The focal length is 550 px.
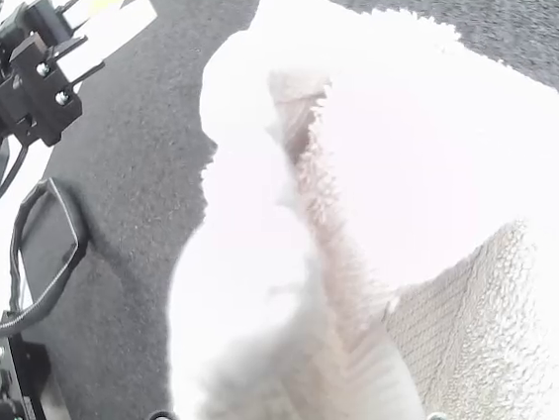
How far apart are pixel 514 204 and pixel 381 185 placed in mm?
48

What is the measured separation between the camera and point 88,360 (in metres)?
0.378

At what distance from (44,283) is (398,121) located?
399mm

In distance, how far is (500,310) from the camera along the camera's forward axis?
0.510 feet

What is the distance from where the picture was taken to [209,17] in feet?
1.139

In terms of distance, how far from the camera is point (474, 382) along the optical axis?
15.6 centimetres

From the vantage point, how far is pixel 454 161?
17.6 cm

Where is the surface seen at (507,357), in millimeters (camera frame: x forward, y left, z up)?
(150, -70, -45)

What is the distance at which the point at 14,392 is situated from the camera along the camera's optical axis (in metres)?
0.388

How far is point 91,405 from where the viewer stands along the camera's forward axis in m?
0.366

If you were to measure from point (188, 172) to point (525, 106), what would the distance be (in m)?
0.206

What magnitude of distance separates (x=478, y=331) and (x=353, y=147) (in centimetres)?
8.0

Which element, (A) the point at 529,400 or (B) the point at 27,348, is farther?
(B) the point at 27,348

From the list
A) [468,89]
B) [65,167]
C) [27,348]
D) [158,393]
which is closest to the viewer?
[468,89]

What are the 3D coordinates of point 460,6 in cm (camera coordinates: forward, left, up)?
(20.5, -7.6, 8.6)

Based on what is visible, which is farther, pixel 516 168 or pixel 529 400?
pixel 516 168

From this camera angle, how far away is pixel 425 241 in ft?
0.562
